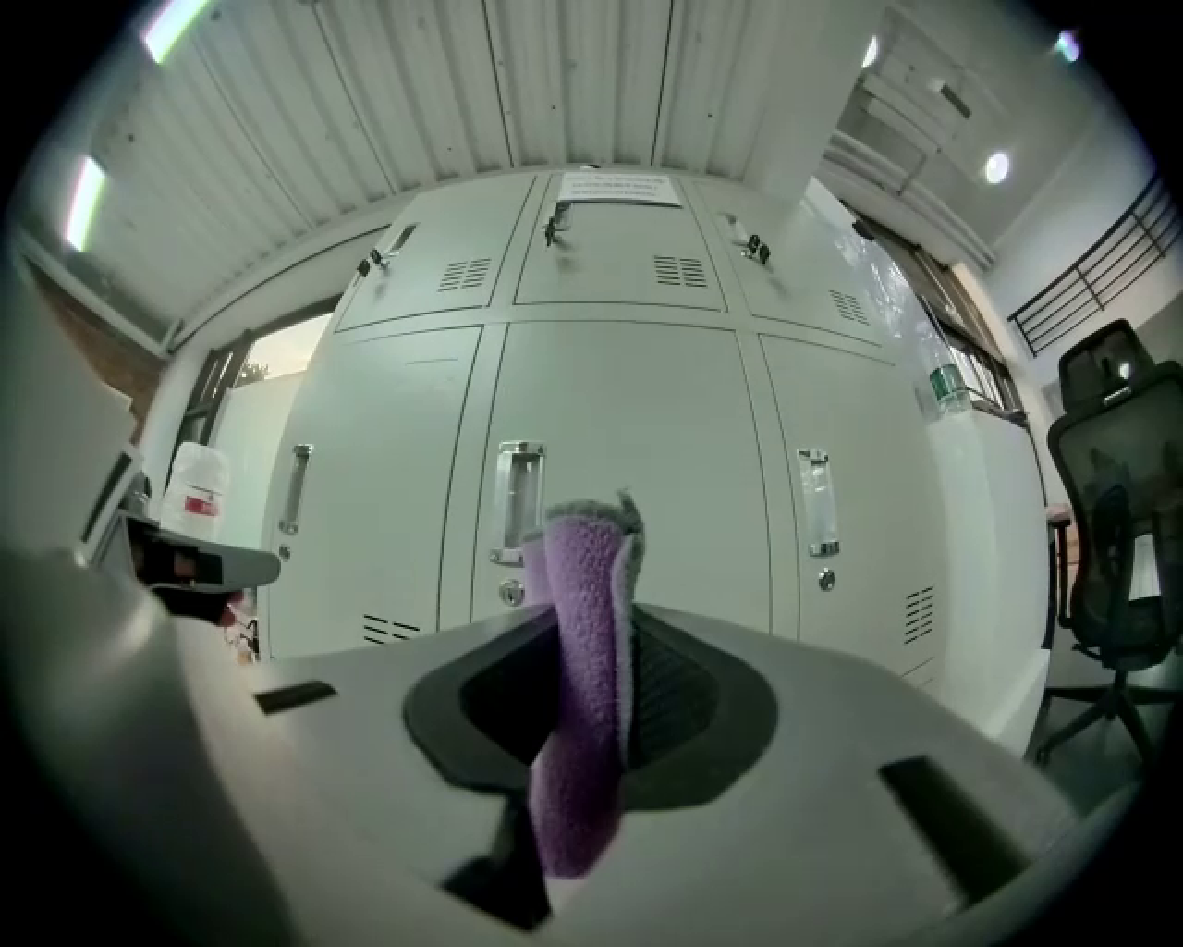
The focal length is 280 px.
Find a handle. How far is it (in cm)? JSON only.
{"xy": [520, 459], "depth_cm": 24.5}
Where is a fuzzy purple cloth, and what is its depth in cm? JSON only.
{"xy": [594, 544], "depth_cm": 9.4}
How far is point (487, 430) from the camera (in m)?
0.253
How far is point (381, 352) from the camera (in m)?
0.284
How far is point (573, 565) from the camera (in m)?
0.091
